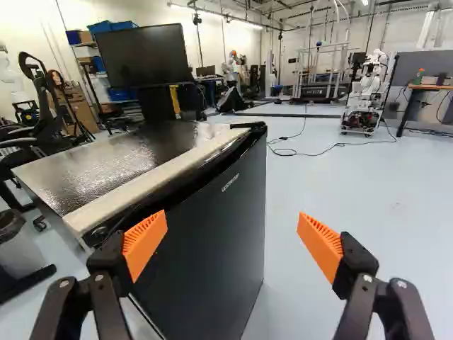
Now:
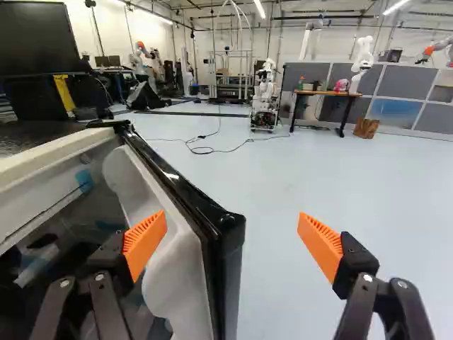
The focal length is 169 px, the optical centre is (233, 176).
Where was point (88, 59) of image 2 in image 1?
[191, 70]
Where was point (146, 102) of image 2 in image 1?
[232, 105]
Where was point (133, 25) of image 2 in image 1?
[227, 36]
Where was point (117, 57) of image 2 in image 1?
[213, 66]
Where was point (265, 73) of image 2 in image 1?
[370, 66]
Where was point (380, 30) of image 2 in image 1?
out of view
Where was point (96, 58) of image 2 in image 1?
[197, 69]
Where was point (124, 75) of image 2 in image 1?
[217, 82]
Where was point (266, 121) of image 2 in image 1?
[364, 122]
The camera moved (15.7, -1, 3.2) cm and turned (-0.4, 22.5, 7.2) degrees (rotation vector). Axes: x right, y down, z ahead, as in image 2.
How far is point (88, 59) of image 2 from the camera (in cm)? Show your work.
In image 1: (191, 70)
Lens distortion: small
With the camera's turn undone = (191, 70) rotated by (0.4, -22.5, -7.2) degrees = (90, 56)
Parallax in y = 56 − 59 = -3 px, too small to triangulate
Depth ≈ 493.4 cm
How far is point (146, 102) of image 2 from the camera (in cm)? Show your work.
In image 1: (232, 105)
Lens distortion: small
With the camera's turn undone = (232, 105) rotated by (0.4, -22.5, -7.2) degrees = (151, 102)
Parallax in x = 151 − 146 = 5 px, too small to triangulate
Depth ≈ 478.5 cm
